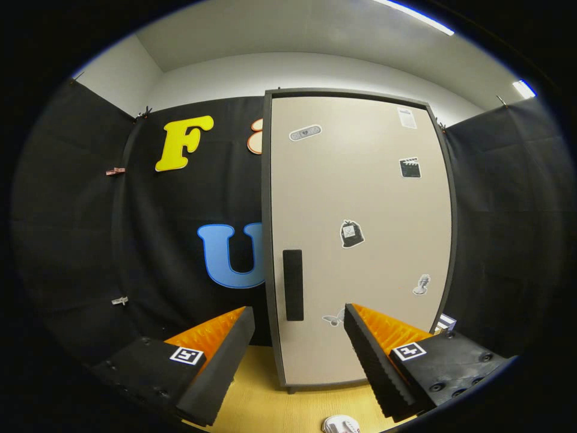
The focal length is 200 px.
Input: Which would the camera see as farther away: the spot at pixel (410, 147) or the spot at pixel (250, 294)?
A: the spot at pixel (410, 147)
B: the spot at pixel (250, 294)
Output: B
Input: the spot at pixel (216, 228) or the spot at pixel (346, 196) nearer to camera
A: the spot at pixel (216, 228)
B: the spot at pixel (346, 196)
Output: B
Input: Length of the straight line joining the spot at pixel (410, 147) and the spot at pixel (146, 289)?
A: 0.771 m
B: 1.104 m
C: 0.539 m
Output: B
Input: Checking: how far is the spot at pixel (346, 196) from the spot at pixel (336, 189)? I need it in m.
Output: 0.020 m.
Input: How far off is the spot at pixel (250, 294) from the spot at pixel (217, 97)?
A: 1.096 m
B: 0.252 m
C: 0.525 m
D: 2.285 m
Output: A
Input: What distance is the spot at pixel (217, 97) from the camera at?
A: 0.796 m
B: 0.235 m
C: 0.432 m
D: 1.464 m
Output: A
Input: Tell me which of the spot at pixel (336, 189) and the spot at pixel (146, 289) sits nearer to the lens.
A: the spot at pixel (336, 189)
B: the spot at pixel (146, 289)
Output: A
